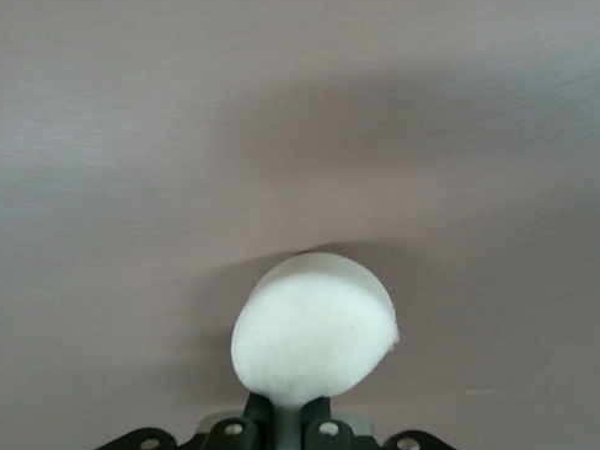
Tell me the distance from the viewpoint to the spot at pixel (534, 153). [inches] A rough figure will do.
6 in.
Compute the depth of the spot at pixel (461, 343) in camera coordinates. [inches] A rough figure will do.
7 in.
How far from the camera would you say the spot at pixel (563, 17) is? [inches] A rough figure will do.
6 in.
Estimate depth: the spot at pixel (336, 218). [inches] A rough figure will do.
6 in.
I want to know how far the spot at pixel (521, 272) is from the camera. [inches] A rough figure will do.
7 in.
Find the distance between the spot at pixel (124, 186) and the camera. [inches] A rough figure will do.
6 in.
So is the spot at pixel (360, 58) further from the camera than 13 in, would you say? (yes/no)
No.
